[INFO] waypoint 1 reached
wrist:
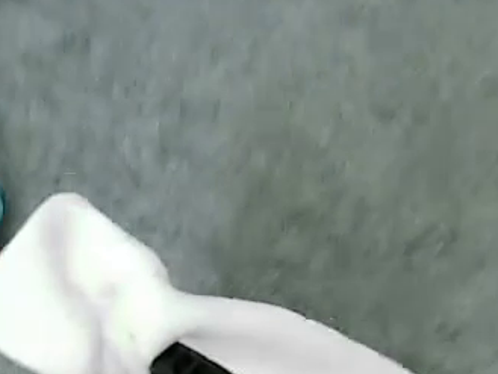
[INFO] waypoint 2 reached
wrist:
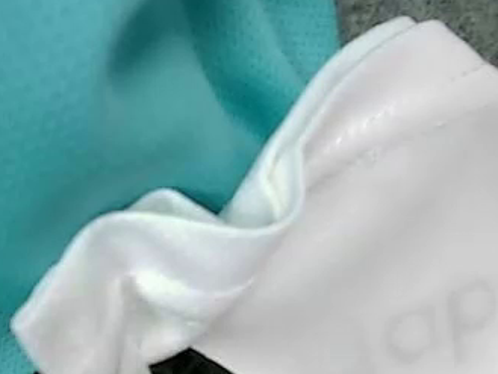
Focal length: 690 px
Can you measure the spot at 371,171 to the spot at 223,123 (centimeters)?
3.2 cm.

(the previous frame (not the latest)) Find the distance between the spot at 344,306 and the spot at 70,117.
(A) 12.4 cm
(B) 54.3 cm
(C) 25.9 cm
(A) 12.4 cm

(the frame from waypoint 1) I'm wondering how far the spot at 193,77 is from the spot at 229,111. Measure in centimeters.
1.7 cm.

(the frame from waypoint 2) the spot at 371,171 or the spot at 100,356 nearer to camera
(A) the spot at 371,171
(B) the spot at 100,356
(B) the spot at 100,356

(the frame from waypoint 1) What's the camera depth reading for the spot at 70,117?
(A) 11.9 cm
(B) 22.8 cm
(B) 22.8 cm

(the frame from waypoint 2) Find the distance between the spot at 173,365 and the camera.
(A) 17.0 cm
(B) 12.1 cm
(B) 12.1 cm

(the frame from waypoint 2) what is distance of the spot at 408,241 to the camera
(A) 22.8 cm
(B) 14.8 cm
(B) 14.8 cm

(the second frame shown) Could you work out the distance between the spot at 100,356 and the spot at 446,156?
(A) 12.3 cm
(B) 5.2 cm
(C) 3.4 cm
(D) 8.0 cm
(D) 8.0 cm

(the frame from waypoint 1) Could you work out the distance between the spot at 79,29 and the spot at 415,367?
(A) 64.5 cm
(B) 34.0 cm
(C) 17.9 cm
(C) 17.9 cm

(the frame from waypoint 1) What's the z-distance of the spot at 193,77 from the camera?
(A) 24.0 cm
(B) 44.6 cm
(A) 24.0 cm

